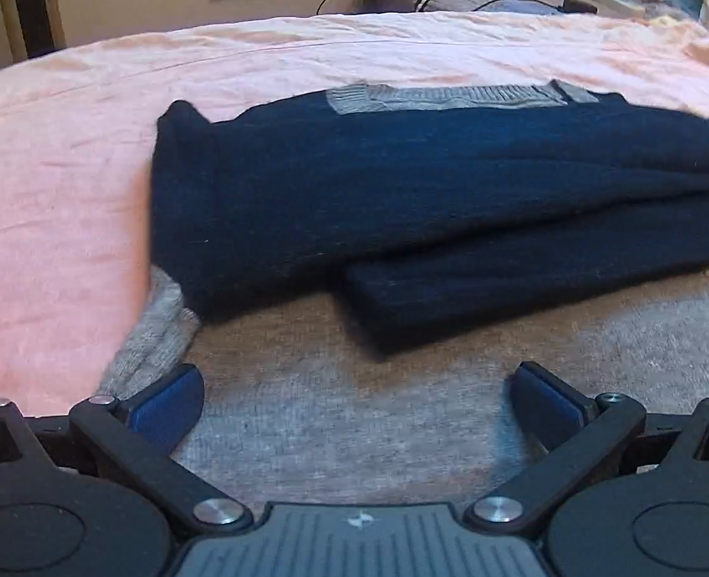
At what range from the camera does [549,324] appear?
0.520 ft

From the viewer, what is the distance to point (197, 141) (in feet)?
0.750

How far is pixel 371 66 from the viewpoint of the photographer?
0.351 metres

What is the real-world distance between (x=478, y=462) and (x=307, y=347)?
0.211 ft

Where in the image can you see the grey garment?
(367, 406)

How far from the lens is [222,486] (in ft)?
0.383

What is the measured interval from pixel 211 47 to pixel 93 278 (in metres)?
0.323

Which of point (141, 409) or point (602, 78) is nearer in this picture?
point (141, 409)

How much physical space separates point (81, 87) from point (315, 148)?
0.273 metres

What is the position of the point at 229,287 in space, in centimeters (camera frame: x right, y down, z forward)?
(-4.2, 0.0, 15.8)

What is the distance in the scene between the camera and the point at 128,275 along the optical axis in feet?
0.589

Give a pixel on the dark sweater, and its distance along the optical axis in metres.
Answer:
[430,201], 0.186 metres

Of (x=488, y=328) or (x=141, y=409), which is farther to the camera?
(x=488, y=328)

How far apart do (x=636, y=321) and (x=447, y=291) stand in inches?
3.03

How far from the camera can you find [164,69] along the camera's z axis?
36.7cm

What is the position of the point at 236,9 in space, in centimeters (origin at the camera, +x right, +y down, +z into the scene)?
(-30.5, -70.5, 103.9)

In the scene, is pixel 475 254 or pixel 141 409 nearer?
pixel 141 409

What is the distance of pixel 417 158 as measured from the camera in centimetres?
21.7

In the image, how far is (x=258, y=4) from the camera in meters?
1.045
